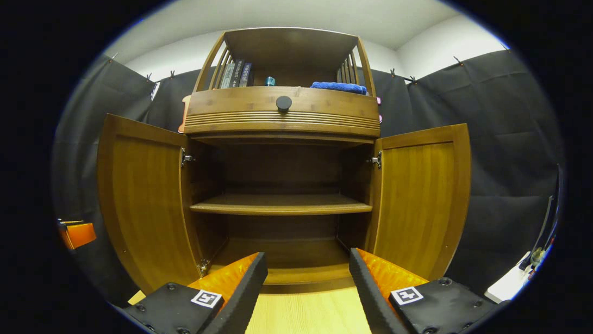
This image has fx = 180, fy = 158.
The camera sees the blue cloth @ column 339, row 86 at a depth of 20 inches.
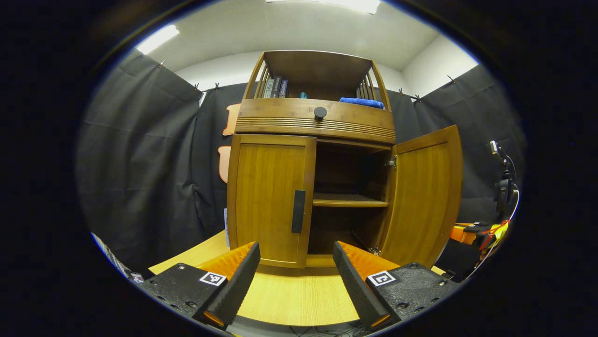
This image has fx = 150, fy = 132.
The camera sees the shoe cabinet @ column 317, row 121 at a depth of 17 inches.
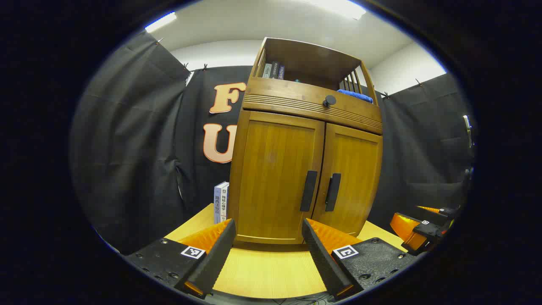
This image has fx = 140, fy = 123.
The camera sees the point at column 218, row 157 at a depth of 36 inches.
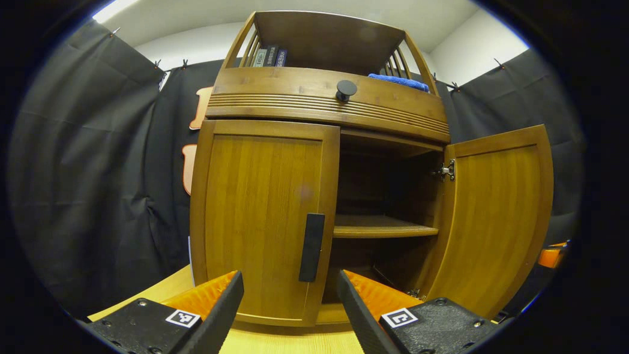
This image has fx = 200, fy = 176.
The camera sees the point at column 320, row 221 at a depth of 12 inches.
